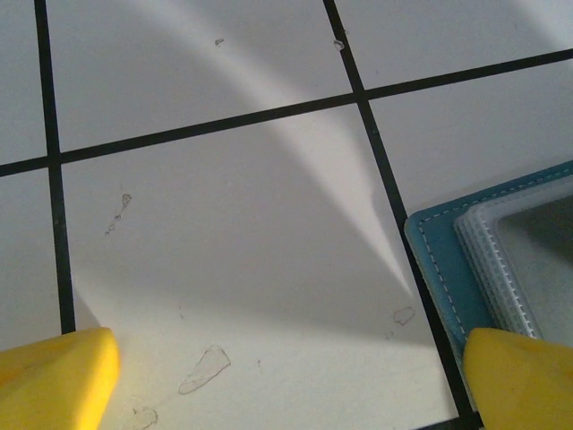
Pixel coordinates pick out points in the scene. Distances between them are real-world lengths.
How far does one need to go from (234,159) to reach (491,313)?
0.09 m

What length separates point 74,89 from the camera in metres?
0.12

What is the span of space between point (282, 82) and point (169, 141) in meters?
0.04

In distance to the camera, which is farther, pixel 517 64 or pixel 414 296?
pixel 517 64

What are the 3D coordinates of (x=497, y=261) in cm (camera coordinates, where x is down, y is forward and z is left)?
(1.2, 9.7, -5.9)

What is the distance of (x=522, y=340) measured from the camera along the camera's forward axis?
0.08m

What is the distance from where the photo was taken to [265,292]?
10.1 centimetres

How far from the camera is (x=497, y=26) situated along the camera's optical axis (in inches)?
4.93

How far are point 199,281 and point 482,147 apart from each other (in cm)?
9.8

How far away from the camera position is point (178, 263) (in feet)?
0.34

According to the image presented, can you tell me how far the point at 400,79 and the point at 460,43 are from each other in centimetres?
2.7

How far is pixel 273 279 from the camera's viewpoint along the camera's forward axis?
10.2 cm

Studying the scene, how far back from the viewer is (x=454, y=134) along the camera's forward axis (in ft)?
0.38

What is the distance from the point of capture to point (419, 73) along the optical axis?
0.12 m

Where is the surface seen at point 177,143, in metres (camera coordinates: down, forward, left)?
(-0.023, 0.111, 0.034)

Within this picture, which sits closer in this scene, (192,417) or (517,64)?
(192,417)

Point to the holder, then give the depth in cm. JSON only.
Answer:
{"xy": [448, 259], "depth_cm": 10.2}
